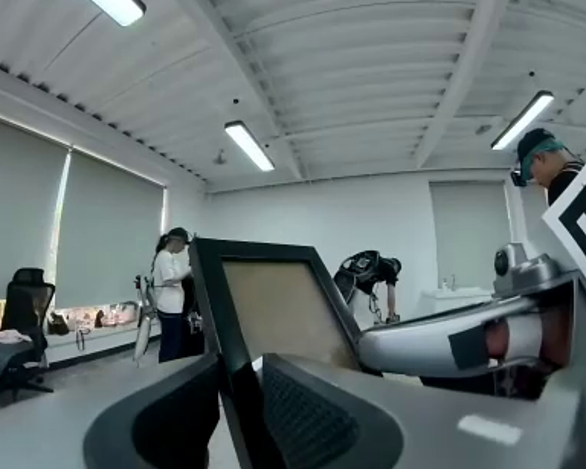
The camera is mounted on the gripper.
<question>Could you estimate how far the surface at (89, 339) is from the camera in centimeters? Format: JSON</question>
<answer>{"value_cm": 169}</answer>
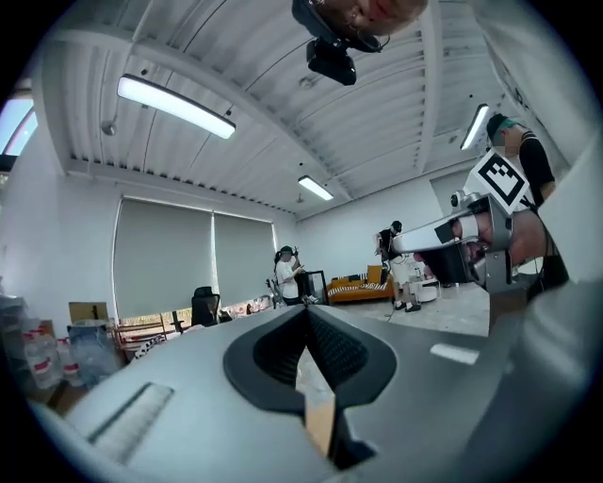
<question>Could you estimate how far the surface at (255, 134) is from the camera in centimeters? Format: JSON</question>
<answer>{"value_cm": 147}</answer>
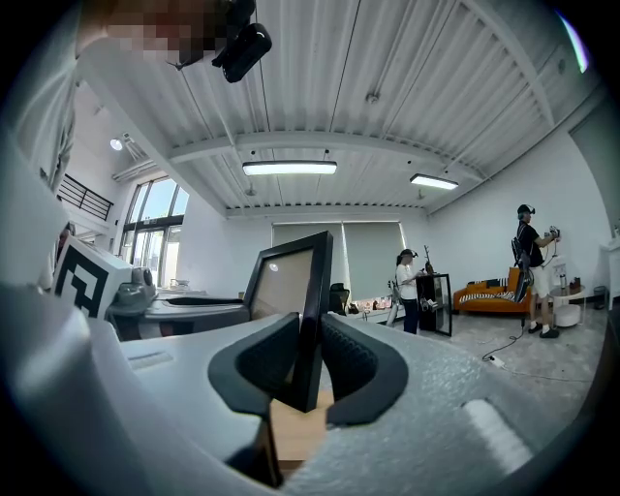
<question>Could you estimate how far the surface at (346, 274) is from the camera in centimeters? Format: JSON</question>
<answer>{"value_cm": 315}</answer>
